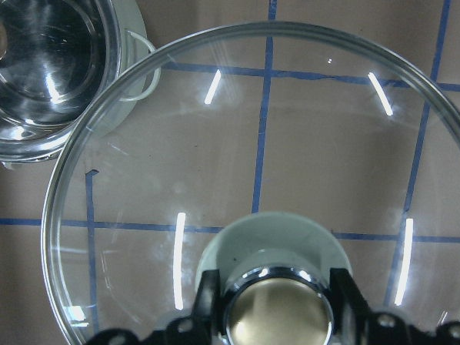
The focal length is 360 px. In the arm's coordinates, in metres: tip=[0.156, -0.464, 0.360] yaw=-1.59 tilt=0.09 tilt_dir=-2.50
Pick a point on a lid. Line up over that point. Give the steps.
Lid: pixel (303, 119)
Going straight down, the gripper lands at: (274, 289)
Offset right in the image ≈ 0.088 m
Offset up in the image ≈ 0.049 m
Image right, in the arm's axes = (cos(yaw), sin(yaw)) = (cos(-1.59), sin(-1.59)) = (-0.019, -1.000)
Image up, in the arm's axes = (-sin(yaw), cos(yaw)) = (1.000, -0.019)
Move = offset right · image right + offset up · image up = 0.088 · (-0.019, -1.000) + 0.049 · (1.000, -0.019) = (0.047, -0.089) m
Goal = tip + move = (0.156, -0.464) + (0.047, -0.089) = (0.203, -0.553) m
Length of the move = √(0.047² + (-0.089)²) = 0.101 m
Lined up before the move (within 0.02 m)? 0.101 ≥ 0.02, so no
